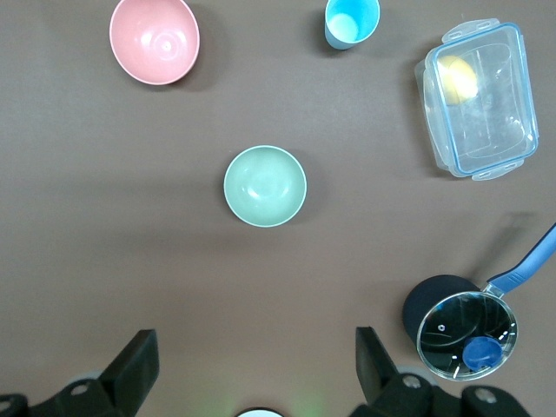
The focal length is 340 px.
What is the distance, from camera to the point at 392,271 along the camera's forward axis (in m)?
0.64

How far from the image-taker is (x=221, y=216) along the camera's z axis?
0.61 m

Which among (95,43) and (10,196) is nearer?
(95,43)

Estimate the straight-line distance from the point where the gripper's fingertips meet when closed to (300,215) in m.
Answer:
0.46

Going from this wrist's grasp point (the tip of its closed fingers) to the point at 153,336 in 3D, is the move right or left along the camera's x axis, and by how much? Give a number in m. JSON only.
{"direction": "left", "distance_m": 0.045}

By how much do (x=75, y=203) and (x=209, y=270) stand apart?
0.895ft

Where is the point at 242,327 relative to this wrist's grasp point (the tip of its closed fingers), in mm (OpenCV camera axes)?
(-62, 168, 489)

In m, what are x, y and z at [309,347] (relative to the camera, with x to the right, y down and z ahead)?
(0.058, 0.271, 0.663)

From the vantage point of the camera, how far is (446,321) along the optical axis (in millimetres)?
582

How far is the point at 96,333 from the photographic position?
65.3cm

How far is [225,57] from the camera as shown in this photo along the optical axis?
1.821ft

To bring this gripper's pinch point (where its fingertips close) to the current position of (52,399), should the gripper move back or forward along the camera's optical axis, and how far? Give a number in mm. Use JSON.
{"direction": "back", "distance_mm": 63}

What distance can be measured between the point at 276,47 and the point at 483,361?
63.0 cm

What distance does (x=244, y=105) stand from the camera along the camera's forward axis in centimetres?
57.3

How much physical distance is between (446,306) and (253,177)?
40.1 centimetres

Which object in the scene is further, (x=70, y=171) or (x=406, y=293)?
(x=406, y=293)

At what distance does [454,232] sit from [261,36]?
1.596 ft

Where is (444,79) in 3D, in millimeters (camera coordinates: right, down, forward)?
(257, -204, 523)

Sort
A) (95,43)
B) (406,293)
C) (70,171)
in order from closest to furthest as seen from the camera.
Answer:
(95,43) < (70,171) < (406,293)

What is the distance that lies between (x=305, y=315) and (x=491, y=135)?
0.46m

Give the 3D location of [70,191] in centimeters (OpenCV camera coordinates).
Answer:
(-37.8, -3.3, 60.3)

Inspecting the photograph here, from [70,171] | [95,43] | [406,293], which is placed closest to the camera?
[95,43]

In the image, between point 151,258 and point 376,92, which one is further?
point 151,258

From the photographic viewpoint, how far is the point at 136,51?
53.3 centimetres

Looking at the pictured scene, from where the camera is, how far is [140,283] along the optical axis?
63.6 centimetres

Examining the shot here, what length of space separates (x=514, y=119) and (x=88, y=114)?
0.71 meters

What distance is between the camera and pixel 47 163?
0.59 metres
